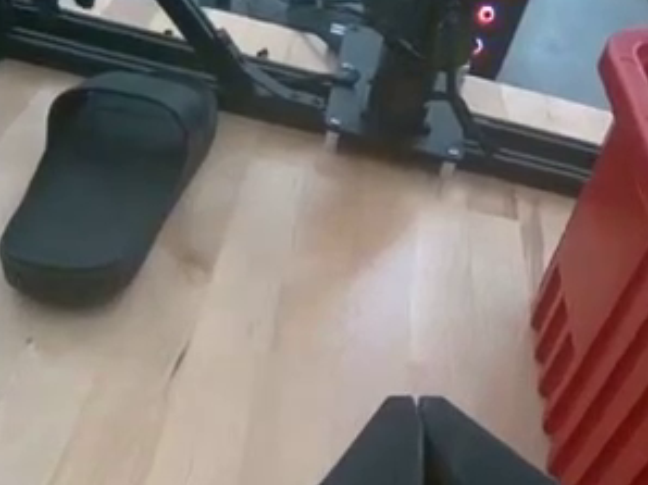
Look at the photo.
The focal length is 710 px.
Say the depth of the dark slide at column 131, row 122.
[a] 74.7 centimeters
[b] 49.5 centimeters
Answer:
b
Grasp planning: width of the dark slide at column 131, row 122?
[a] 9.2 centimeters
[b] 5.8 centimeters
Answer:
a
